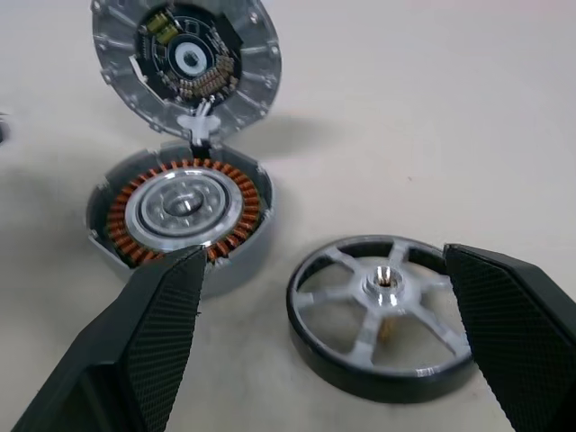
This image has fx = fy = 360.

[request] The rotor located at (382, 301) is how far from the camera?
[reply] 14 cm
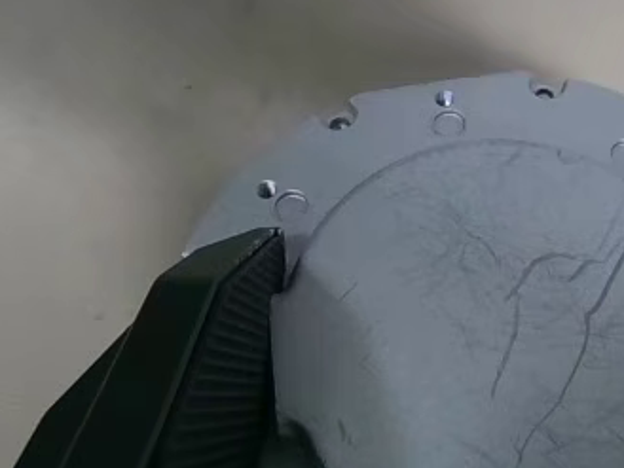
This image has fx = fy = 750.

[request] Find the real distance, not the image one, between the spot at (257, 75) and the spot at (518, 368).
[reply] 9 cm
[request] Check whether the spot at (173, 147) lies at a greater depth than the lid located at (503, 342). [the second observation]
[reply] yes
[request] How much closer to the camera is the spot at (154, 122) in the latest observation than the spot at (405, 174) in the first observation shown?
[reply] 8 cm
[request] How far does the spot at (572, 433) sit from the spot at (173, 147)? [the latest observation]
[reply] 10 cm
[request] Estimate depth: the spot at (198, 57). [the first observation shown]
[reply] 18 cm
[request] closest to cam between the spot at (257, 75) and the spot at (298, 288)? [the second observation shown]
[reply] the spot at (298, 288)
